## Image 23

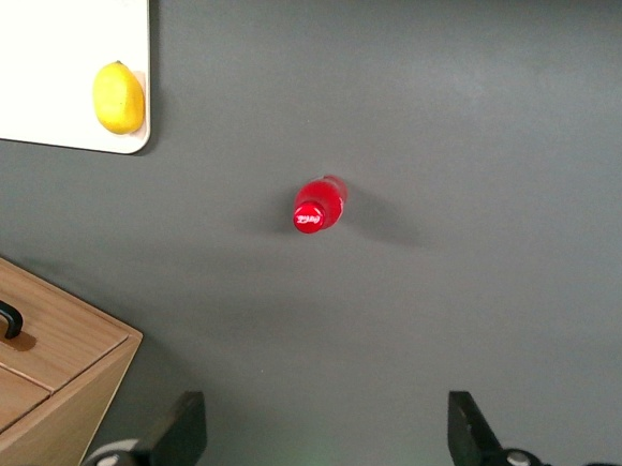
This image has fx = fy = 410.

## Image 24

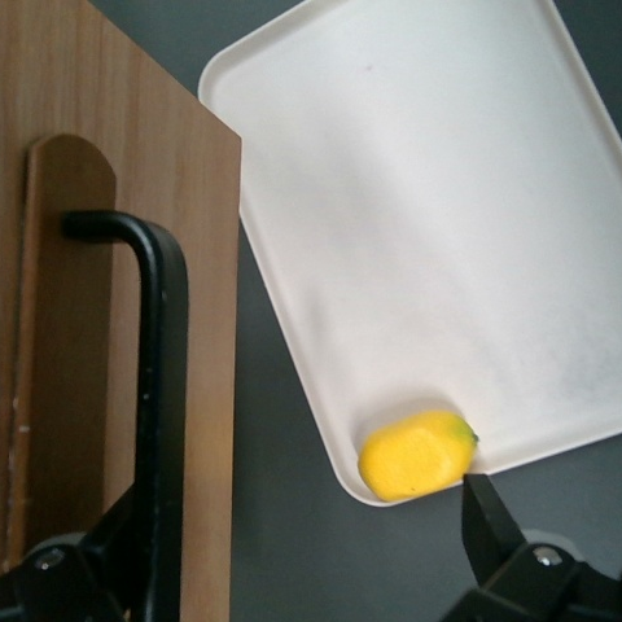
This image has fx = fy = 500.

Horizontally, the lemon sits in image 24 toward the right.
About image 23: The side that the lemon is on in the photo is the left.
